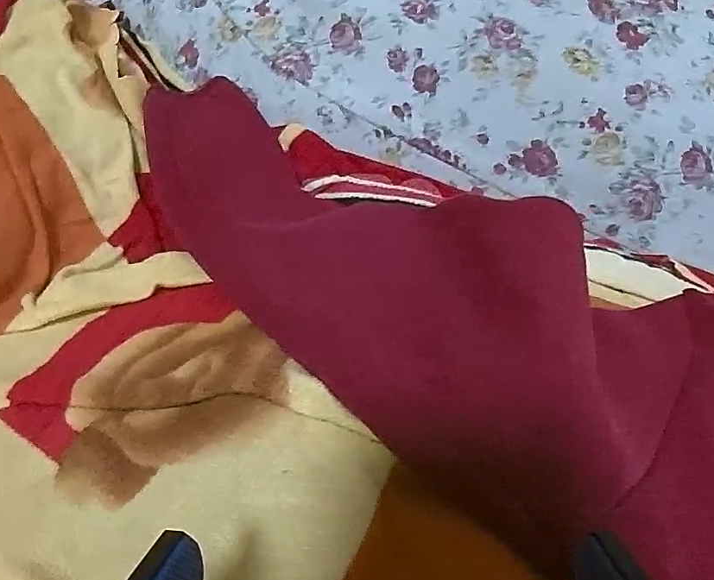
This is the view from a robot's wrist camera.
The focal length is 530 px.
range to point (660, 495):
14.2 cm
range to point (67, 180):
29.9 cm
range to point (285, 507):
15.4 cm
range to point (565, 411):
15.8 cm
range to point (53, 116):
30.4 cm
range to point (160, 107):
34.3 cm
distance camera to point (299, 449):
17.2 cm
